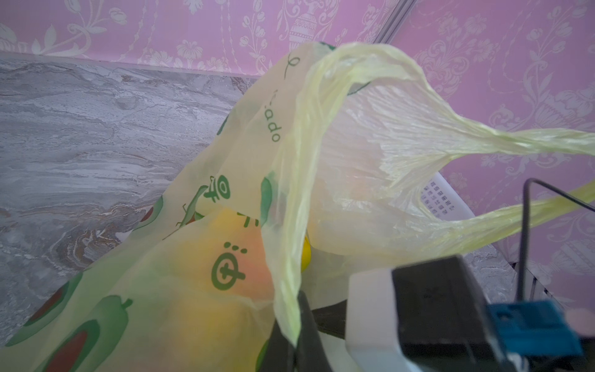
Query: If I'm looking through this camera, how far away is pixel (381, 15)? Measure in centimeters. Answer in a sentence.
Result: The range from the camera to pixel (381, 15) is 64.6 centimeters.
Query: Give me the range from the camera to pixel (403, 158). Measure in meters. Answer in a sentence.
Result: Along the camera's viewing axis, pixel (403, 158) is 0.144 meters out.
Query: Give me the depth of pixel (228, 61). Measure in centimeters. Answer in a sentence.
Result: Pixel (228, 61) appears at a camera distance of 51.2 centimeters.
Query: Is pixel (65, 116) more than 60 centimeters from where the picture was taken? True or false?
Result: false
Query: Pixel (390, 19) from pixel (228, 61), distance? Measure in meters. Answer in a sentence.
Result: Between pixel (390, 19) and pixel (228, 61), the distance is 0.538 meters.
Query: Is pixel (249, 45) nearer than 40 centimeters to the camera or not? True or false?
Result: false
